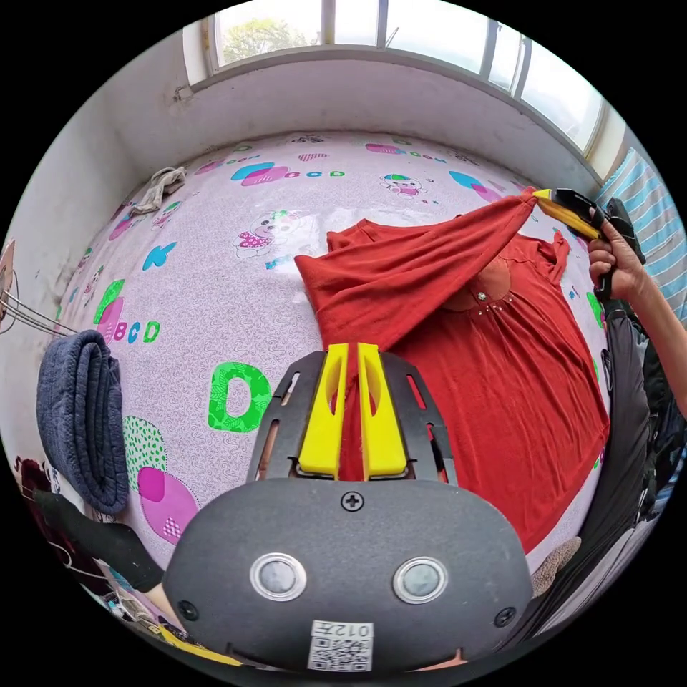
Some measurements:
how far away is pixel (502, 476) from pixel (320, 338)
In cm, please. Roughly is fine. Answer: Approx. 27 cm.
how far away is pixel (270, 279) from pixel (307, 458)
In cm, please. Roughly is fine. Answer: Approx. 25 cm.
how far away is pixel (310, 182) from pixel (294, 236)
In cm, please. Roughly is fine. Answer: Approx. 20 cm.
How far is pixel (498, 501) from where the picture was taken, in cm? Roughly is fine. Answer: Approx. 15 cm.
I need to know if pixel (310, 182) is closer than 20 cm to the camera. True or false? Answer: False.
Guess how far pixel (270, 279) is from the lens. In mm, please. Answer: Approx. 250 mm.
